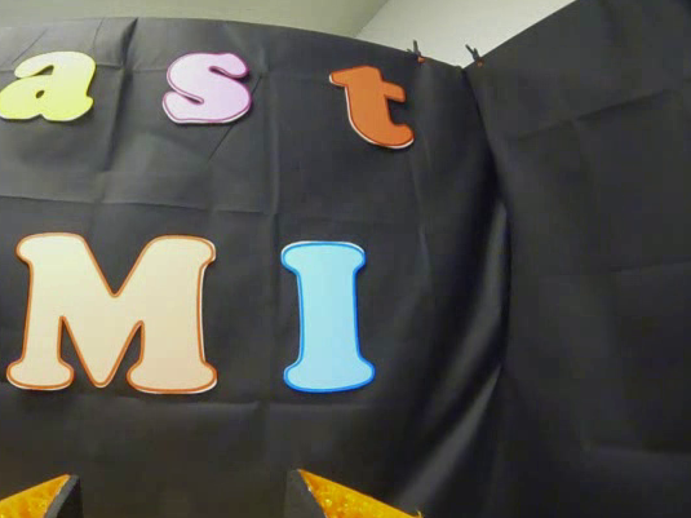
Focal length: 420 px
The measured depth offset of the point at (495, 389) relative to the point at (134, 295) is 0.288 m.
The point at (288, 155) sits 0.861 m from the camera.
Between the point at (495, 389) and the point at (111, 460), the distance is 0.869 m.
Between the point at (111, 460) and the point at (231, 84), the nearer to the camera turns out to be the point at (111, 460).
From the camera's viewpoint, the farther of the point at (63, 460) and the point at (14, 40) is the point at (14, 40).
